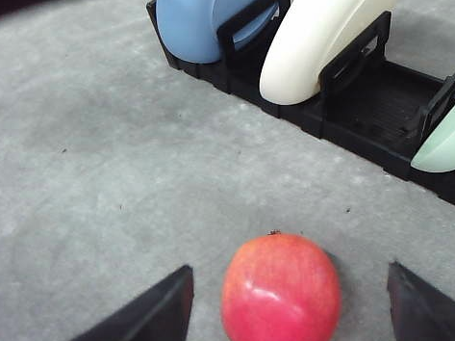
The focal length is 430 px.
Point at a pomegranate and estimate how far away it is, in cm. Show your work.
Position in the image: (281, 300)
Endpoints: (221, 297), (341, 297)
Size in the image = 341 - 221 = 120 px
Actual size ≈ 7.3 cm
Depth = focal length · actual size / size in the image = 430 · 7.3 / 120 = 26.2 cm
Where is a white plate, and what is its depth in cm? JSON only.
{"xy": [339, 16], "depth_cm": 30.5}
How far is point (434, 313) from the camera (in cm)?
9.4
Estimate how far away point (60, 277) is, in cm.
35.3
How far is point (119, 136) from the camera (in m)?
0.45
